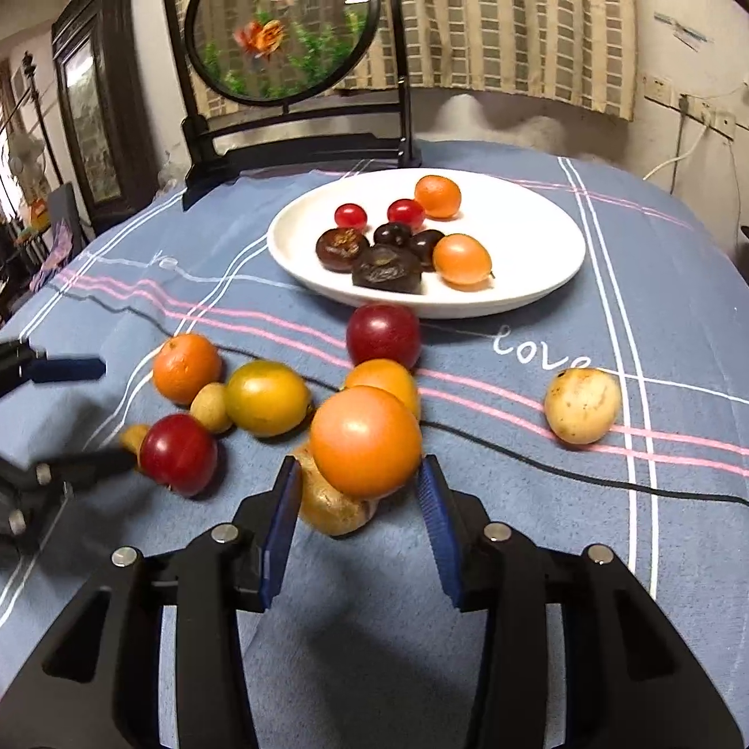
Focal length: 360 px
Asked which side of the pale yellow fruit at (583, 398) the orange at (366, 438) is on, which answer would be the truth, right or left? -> Left
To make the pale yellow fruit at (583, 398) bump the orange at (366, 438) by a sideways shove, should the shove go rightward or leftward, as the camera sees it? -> Leftward
